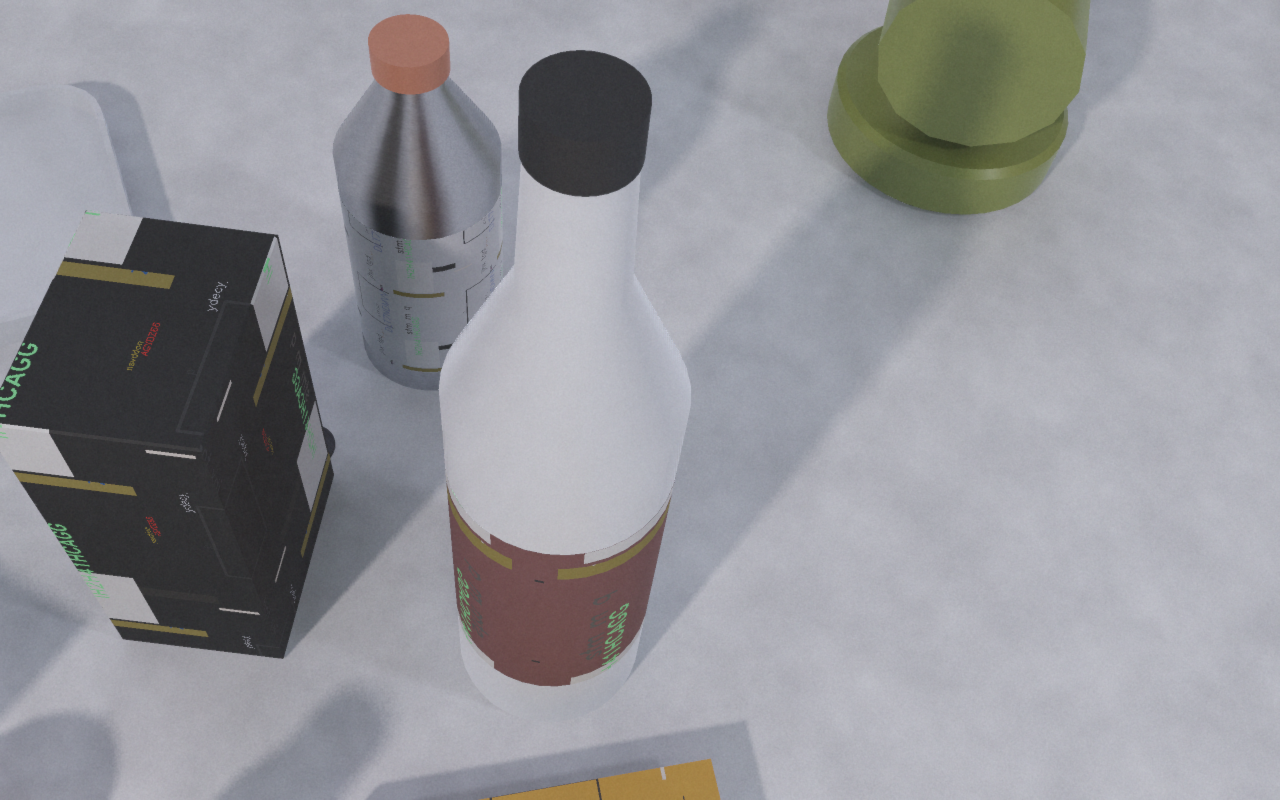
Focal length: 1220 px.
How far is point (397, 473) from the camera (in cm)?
55.8
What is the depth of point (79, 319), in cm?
39.2
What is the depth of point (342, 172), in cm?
48.7
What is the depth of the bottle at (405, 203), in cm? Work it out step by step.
Actual size ≈ 6.6 cm
Edge pixels: (342, 214), (501, 189)
Apparent size = sqrt((501 - 342)^2 + (214 - 189)^2) = 161 px
Distance from the camera = focal length * actual size / apparent size = 1220 * 6.6 / 161 = 50.0 cm
